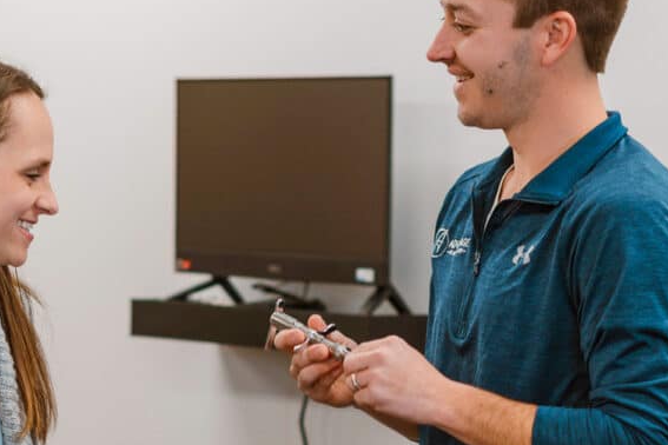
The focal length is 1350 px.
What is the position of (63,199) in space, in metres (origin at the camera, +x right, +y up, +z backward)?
(-0.80, 0.07, -3.96)

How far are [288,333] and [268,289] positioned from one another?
1652mm

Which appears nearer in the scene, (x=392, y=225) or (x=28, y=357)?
(x=28, y=357)

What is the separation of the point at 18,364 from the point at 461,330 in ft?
2.25

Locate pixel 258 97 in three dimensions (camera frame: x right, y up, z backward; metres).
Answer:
(-0.18, 0.31, -3.31)

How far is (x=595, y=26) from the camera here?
70.0 inches

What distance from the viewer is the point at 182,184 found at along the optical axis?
3445 millimetres

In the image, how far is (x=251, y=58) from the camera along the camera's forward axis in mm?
3620

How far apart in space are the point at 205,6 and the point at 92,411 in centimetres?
122

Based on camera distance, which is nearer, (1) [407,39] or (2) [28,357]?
(2) [28,357]

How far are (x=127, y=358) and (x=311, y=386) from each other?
2102 millimetres

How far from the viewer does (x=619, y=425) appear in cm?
154

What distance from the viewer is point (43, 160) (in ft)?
6.31

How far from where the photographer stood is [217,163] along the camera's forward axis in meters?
3.39

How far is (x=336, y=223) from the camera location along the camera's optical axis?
3.21 m

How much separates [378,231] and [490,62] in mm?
1379

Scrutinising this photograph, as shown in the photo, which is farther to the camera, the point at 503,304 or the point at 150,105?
the point at 150,105

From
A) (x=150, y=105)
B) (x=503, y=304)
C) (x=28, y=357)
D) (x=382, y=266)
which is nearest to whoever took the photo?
(x=503, y=304)

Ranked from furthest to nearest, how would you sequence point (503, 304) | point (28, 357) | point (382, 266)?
1. point (382, 266)
2. point (28, 357)
3. point (503, 304)

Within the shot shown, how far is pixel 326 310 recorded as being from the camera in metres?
3.45

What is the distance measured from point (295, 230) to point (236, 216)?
18 cm

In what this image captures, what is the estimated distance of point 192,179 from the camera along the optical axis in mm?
3427

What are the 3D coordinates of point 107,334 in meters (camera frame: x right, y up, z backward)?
(-0.66, -0.33, -3.90)
